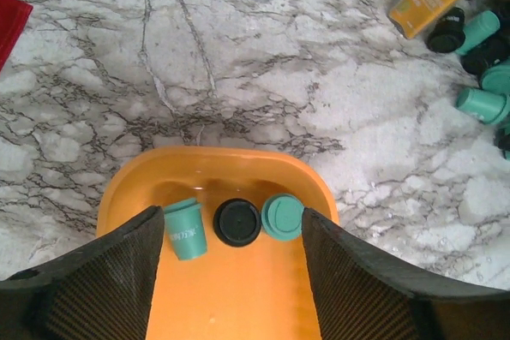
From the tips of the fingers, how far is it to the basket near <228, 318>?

0.155 m

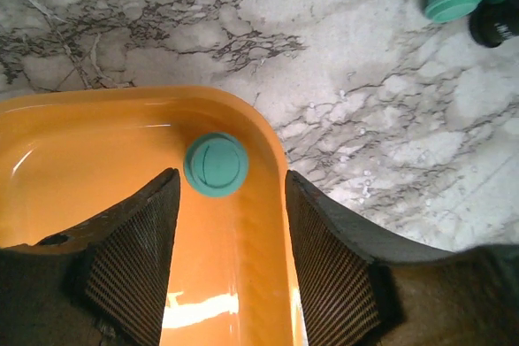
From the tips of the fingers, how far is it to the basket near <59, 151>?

0.114 m

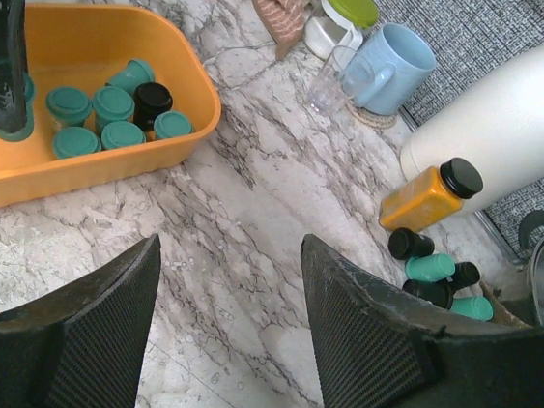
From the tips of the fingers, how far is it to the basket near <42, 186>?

0.194 m

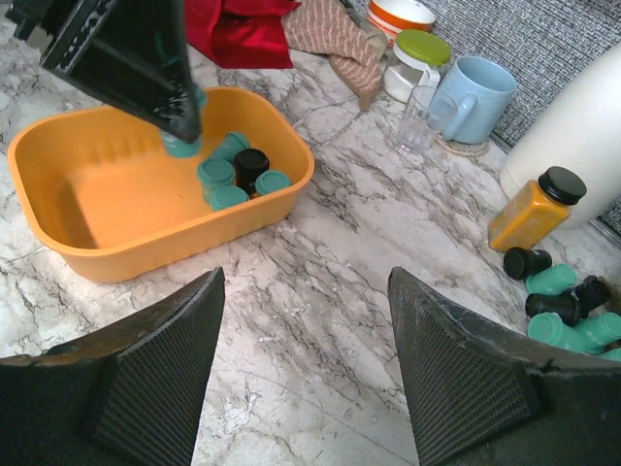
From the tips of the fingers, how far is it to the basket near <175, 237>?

0.184 m

